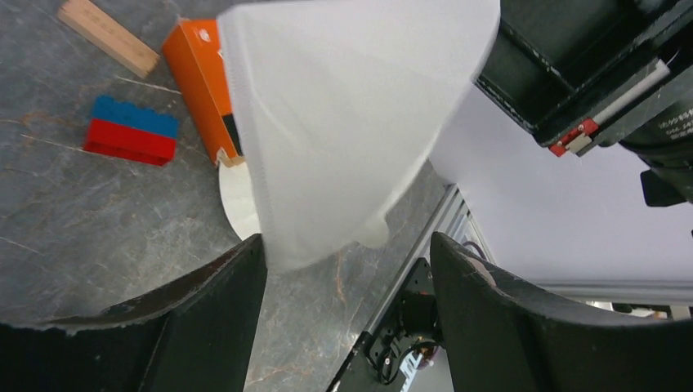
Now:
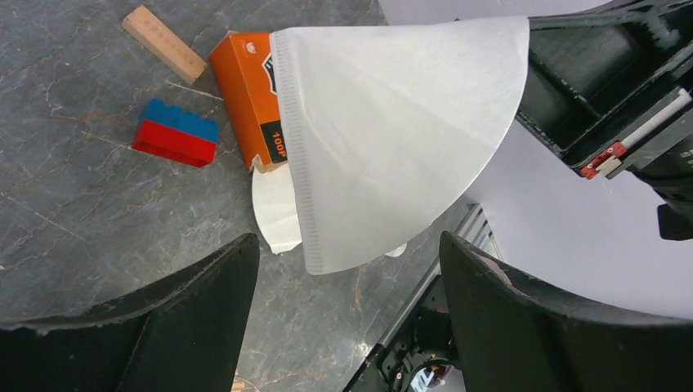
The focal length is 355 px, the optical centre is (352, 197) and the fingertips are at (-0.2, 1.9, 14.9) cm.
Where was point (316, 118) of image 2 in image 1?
[266, 96]
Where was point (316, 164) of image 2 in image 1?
[269, 144]
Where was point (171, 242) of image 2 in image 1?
[136, 246]
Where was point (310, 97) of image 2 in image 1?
[259, 74]
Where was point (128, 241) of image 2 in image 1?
[88, 249]
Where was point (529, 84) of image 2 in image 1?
[499, 54]
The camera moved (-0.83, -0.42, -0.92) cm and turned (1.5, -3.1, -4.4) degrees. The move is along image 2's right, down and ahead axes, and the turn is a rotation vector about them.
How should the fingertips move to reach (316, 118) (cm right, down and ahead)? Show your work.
In image 1: (266, 96)
Lens distortion: small
With the camera's turn undone = (266, 96) rotated by (-1.5, 3.1, 4.4) degrees = (294, 102)
Disparity in x = 294 - 316 = -22 px
Pixels from centre = 294 - 352 = -58 px
Depth = (focal length * move right - pixels from centre * move ahead) / disparity = (355 * (-0.83) - (-58) * (-0.92)) / (-22) = (-294.65 - 53.36) / (-22) = -348.01 / (-22) = 15.8 cm
Right of the camera = (x - centre x) * depth / focal length = (316 - 352) * 15.8 / 355 = -1.6 cm
Down from the camera = (y - centre y) * depth / focal length = (118 - 197) * 15.8 / 355 = -3.5 cm
Offset = (right, down, depth) - fingertips = (-1.6, -3.5, 15.8) - (-0.2, 1.9, 14.9) = (-1.4, -5.4, 0.9) cm
Is that point where the fingertips would close? no
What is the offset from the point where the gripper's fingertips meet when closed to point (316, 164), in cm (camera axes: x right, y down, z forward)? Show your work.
In image 1: (269, 144)
Lens distortion: small
With the camera's turn undone = (269, 144) rotated by (-1.5, 3.1, 4.4) degrees = (293, 149)
Disparity in x = 293 - 316 = -23 px
Pixels from centre = 293 - 352 = -59 px
Depth = (focal length * move right - pixels from centre * move ahead) / disparity = (355 * (-0.83) - (-59) * (-0.92)) / (-23) = (-294.65 - 54.28) / (-23) = -348.93 / (-23) = 15.2 cm
Right of the camera = (x - centre x) * depth / focal length = (316 - 352) * 15.2 / 355 = -1.5 cm
Down from the camera = (y - centre y) * depth / focal length = (164 - 197) * 15.2 / 355 = -1.4 cm
Offset = (right, down, depth) - fingertips = (-1.5, -1.4, 15.2) - (-0.2, 1.9, 14.9) = (-1.3, -3.3, 0.3) cm
Is that point where the fingertips would close? no
